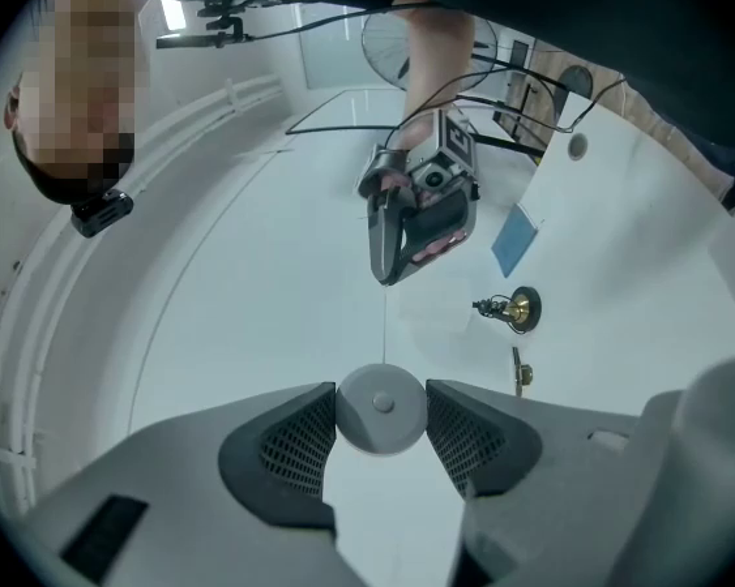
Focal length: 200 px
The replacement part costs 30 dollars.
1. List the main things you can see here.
Two grippers, a round disc, a white table, a person, a blue flat item, small brass-coloured objects, cables
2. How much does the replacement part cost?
The replacement part costs 30 dollars.
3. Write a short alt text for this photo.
A gripper holds a round object above a white table while a person works a second hand-held gripper.
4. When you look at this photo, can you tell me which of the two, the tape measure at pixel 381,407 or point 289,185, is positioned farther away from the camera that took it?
Point 289,185.
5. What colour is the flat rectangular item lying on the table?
The flat rectangular item is blue.
